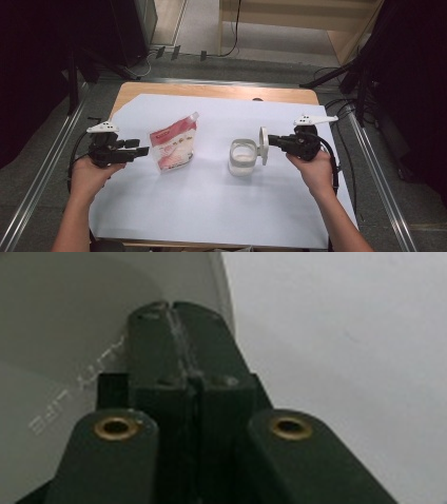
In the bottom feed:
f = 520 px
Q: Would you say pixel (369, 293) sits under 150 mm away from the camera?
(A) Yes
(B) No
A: B
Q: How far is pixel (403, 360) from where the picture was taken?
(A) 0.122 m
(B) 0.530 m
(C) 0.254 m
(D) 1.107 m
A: C
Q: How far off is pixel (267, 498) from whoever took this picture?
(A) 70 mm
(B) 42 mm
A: A
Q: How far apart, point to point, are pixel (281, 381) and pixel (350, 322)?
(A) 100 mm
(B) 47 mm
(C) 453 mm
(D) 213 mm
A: B
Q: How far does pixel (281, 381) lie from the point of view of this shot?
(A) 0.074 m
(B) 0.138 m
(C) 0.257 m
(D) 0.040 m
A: C
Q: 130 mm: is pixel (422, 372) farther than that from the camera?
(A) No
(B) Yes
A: B
